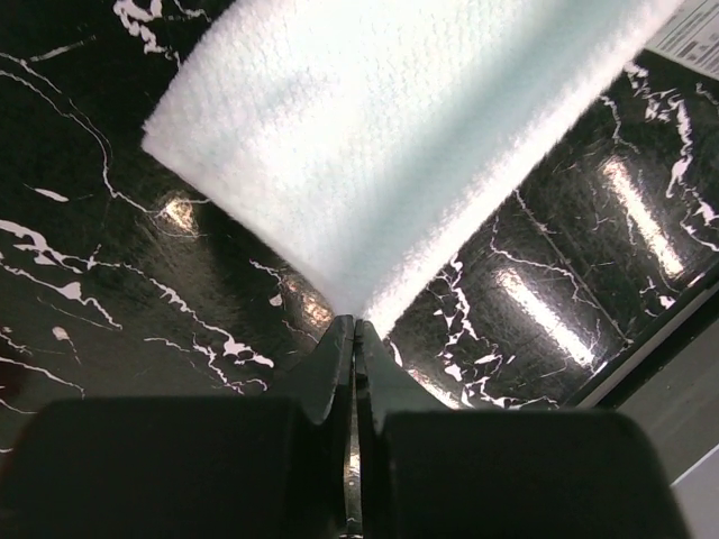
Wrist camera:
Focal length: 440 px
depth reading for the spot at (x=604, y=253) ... 24.1cm
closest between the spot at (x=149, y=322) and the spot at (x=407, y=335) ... the spot at (x=149, y=322)
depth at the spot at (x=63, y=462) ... 3.1cm
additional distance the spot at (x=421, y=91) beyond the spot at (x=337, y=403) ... 9.2cm
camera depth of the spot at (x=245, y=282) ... 19.4cm
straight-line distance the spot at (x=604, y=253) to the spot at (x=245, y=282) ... 19.3cm
